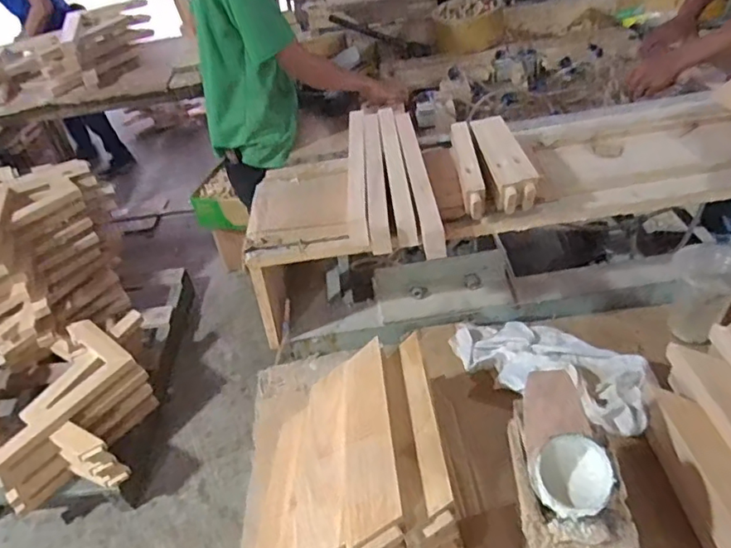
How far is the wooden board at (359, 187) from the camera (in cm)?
99.1
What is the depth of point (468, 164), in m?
0.935
